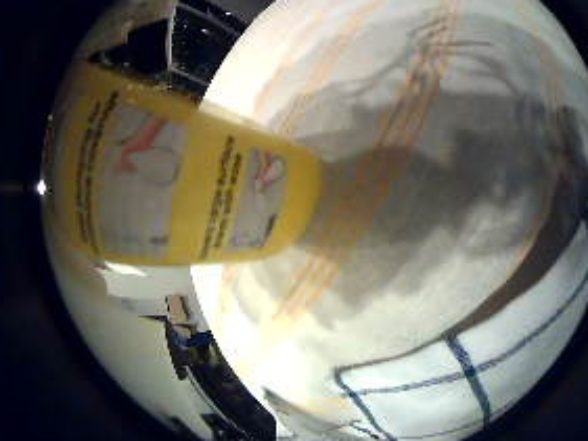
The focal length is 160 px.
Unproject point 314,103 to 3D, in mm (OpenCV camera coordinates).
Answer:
(9, -65, 73)

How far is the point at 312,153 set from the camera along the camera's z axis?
0.067m

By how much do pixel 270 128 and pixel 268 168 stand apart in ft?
0.243

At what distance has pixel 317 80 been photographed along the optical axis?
7.3 cm

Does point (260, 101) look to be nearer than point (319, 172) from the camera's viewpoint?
No

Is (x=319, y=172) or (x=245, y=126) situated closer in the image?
(x=245, y=126)

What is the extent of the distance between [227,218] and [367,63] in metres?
0.095

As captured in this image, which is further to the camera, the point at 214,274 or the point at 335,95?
the point at 214,274

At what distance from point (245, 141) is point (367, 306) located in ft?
0.227

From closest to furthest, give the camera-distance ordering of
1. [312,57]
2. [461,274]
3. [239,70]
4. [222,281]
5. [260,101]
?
[461,274] → [312,57] → [260,101] → [222,281] → [239,70]

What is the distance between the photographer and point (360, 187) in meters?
0.056

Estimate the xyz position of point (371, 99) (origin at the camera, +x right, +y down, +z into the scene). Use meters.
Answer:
(0.032, -0.052, 0.050)

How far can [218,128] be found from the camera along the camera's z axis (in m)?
0.032

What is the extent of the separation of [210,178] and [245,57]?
390mm

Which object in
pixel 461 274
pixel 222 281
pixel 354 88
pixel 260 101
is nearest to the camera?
pixel 461 274

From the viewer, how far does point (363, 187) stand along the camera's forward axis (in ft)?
0.180

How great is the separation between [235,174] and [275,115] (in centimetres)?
8.9

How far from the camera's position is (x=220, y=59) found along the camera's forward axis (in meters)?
1.681

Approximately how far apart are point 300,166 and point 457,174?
55 mm

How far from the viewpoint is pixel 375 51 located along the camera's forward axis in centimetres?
4.5

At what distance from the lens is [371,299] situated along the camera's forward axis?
0.053 m

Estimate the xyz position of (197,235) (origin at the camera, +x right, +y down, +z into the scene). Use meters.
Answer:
(-0.023, 0.004, 0.036)

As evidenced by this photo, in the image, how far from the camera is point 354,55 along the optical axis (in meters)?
0.054
